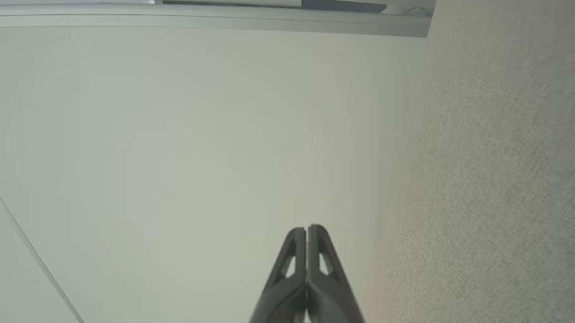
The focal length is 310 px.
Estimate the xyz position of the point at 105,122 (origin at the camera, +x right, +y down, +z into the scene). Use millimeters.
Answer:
(-401, -84, 702)

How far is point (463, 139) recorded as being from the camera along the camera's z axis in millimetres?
233

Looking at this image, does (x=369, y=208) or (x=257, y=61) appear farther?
(x=369, y=208)

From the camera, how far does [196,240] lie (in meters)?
0.867

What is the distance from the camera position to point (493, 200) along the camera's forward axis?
18.7 centimetres

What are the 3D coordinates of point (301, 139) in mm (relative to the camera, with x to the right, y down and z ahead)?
(32, -49, 706)

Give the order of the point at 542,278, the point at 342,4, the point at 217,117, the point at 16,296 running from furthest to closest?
the point at 16,296 > the point at 217,117 > the point at 342,4 > the point at 542,278

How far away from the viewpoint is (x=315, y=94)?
0.654 metres

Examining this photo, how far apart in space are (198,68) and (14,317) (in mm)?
1104

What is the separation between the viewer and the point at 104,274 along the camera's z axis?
938mm

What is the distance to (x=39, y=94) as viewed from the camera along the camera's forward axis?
26.28 inches

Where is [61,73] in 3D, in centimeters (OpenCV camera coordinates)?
(-45.5, -17.8, 64.6)

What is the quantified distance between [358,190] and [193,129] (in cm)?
41.6

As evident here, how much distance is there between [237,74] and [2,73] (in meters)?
0.476

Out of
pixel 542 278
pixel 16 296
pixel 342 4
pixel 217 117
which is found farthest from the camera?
pixel 16 296

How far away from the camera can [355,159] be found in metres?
0.718

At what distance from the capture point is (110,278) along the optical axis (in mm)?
949

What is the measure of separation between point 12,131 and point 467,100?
888 mm

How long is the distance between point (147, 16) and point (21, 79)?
313 millimetres

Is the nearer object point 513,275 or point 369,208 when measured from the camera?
point 513,275

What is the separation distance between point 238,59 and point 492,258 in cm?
56.9

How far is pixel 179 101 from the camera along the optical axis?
0.685 m

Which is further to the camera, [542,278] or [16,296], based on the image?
[16,296]
